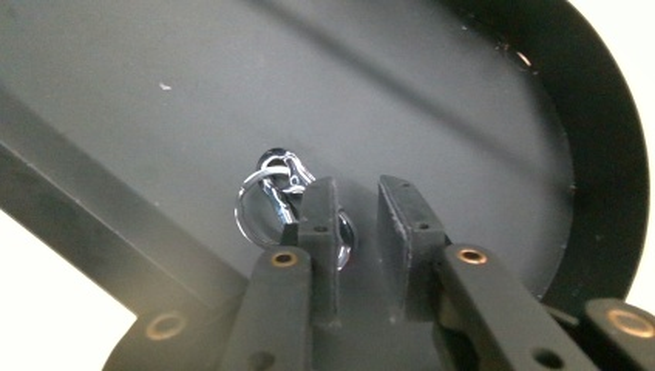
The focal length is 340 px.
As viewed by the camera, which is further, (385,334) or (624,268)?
(385,334)

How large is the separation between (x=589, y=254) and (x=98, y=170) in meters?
0.185

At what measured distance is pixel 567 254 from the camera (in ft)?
0.417

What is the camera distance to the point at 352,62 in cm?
13.4

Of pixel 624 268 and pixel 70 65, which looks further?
pixel 70 65

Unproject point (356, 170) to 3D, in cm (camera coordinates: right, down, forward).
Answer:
(1.1, -0.6, 13.2)

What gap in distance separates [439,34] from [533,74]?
0.041 metres

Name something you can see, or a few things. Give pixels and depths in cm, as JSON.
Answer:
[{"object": "black oval metal tray", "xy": [603, 155], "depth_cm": 11.7}]

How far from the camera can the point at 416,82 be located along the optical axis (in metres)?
0.134

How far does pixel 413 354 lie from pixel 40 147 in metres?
0.166

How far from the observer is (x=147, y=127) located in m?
0.132

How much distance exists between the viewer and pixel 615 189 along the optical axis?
0.113 meters

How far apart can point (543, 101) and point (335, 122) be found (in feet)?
0.271

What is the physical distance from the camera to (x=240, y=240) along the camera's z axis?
0.130m

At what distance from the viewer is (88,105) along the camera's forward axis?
133 mm

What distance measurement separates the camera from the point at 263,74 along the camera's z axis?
0.134 meters

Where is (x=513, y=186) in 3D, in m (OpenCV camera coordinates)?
(0.073, 0.000, 0.131)
